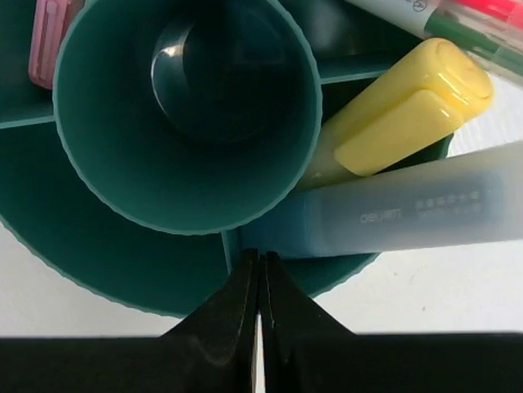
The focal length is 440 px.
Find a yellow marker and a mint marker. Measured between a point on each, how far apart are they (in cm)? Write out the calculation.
Yellow marker: at (435, 88), depth ~ 10.6 cm
Mint marker: at (384, 0), depth ~ 12.1 cm
Offset across the image ~ 2.9 cm
Depth offset = 12.1 - 10.6 = 1.5 cm
Distance = sqrt(offset across the image**2 + depth offset**2) = sqrt(2.9**2 + 1.5**2) = 3.3 cm
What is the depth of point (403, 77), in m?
0.111
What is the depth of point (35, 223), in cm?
14.4
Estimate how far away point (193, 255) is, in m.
0.170
